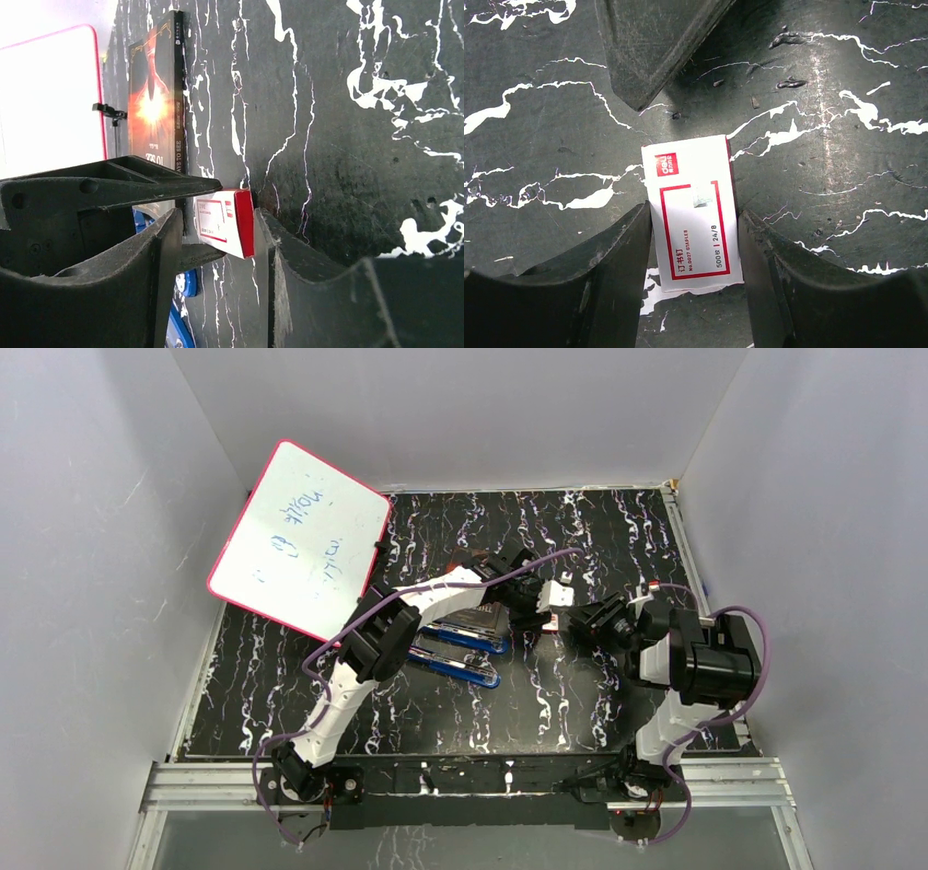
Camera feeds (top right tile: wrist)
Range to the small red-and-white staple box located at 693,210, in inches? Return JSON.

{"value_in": 5.6}

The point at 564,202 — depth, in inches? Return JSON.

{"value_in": 6.5}

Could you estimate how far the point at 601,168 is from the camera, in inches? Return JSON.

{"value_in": 6.4}

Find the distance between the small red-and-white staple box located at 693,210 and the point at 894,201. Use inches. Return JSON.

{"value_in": 3.7}

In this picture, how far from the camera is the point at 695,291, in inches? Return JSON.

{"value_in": 6.1}

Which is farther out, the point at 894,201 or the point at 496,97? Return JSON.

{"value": "point at 496,97"}

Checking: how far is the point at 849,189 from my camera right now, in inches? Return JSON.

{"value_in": 5.7}

